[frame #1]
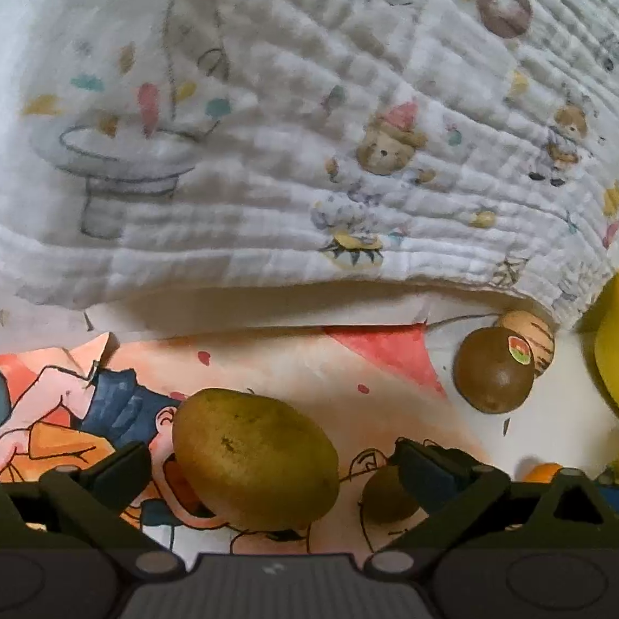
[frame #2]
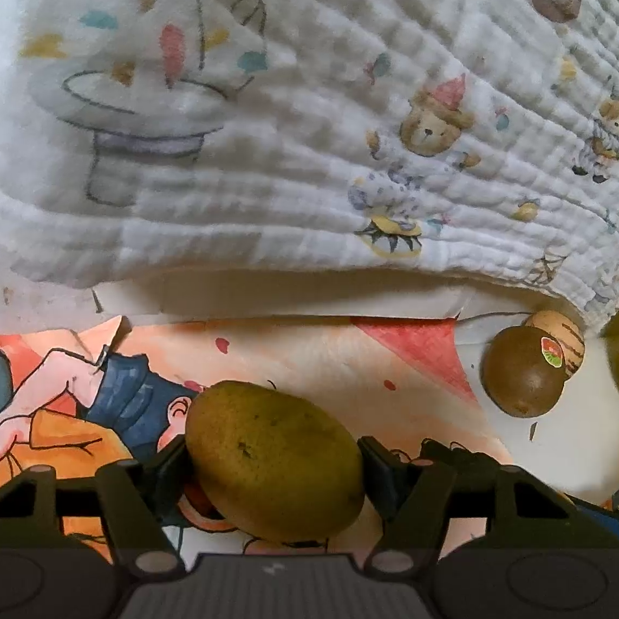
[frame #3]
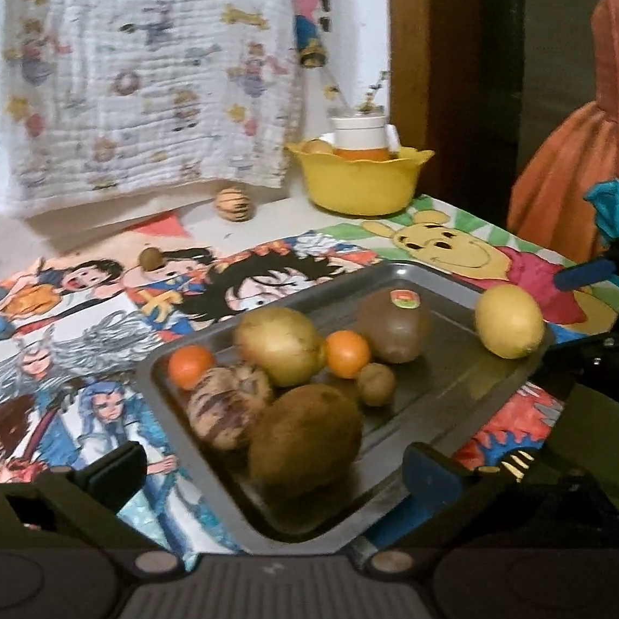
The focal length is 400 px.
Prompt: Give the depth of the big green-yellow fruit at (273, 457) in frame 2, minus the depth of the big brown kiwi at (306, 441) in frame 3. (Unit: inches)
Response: -2.6 inches

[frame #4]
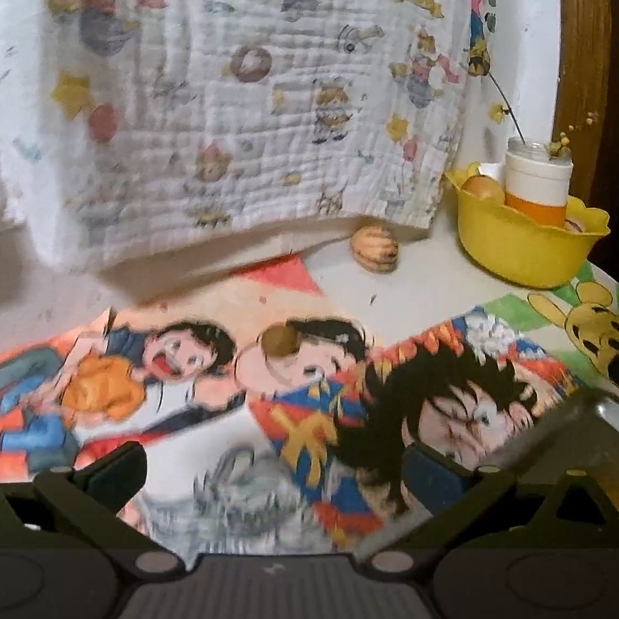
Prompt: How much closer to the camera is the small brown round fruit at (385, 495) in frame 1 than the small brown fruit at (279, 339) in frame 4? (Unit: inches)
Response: 6.0 inches

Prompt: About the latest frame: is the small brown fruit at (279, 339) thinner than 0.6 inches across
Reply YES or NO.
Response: NO

